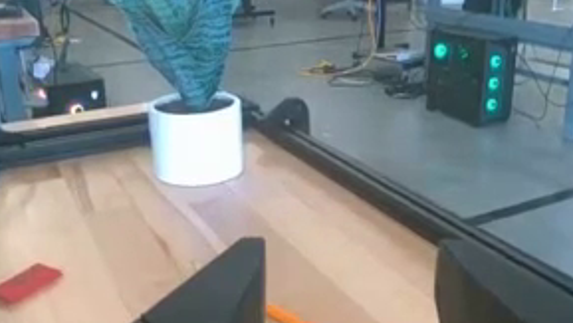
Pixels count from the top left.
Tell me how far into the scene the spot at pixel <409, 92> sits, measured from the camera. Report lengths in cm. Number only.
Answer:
441.6
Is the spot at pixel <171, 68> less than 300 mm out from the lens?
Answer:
no
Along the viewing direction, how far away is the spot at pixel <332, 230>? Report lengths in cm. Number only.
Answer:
56.1
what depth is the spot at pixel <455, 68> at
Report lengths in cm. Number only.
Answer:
372.1
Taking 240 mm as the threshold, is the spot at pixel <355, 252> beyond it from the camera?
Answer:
yes
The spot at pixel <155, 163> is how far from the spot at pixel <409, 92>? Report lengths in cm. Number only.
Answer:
388.3
